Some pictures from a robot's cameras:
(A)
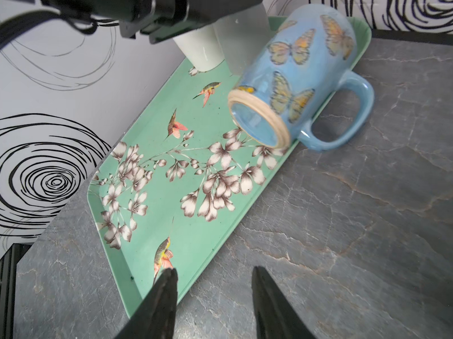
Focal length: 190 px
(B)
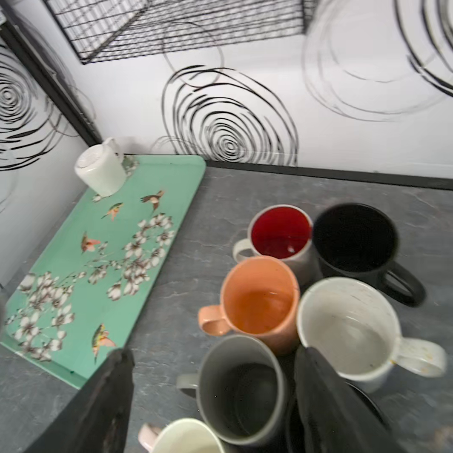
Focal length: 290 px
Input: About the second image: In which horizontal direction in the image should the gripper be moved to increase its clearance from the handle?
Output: left
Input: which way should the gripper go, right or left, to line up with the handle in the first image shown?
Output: right
